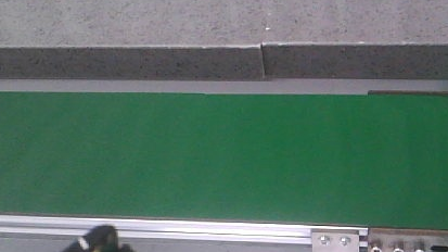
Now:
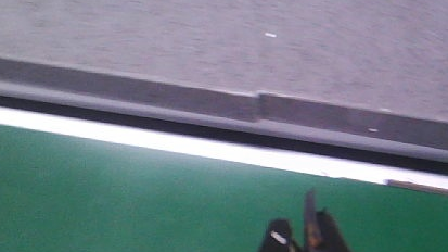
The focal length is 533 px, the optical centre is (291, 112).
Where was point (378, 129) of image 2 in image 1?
[358, 66]
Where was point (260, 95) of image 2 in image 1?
[264, 46]
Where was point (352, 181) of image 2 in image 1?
[341, 93]
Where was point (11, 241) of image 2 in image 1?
[73, 153]
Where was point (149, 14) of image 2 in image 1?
[174, 13]
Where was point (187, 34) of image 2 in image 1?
[204, 20]
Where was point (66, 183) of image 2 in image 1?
[116, 117]
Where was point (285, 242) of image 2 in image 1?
on the gripper
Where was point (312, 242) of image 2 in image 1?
on the gripper
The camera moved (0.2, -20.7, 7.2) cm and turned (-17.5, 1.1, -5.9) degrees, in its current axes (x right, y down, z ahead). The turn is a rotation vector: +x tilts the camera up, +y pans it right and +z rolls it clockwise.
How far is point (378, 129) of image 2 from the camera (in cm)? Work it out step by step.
Same point in image 1: (358, 66)
Lens distortion: small
Corrected for the turn = (358, 66) rotated by (17.5, -1.1, 5.9) degrees = (366, -100)
Disparity in y = -100 - 129 = -229 px
Pixels from centre = -100 - 112 = -212 px
Depth = (focal length * move down - pixels from centre * move ahead) / disparity = (533 * (-20.7) - (-212) * 7.2) / (-229) = (-11033.1 - (-1526.4)) / (-229) = -9506.7 / (-229) = 41.5 cm
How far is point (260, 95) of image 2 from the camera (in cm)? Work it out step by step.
Same point in image 1: (264, 46)
Lens distortion: small
Corrected for the turn = (264, 46) rotated by (17.5, -1.1, 5.9) degrees = (267, -135)
Disparity in y = -135 - 95 = -230 px
Pixels from centre = -135 - 112 = -247 px
Depth = (focal length * move down - pixels from centre * move ahead) / disparity = (533 * (-20.7) - (-247) * 7.2) / (-230) = (-11033.1 - (-1778.4)) / (-230) = -9254.7 / (-230) = 40.2 cm
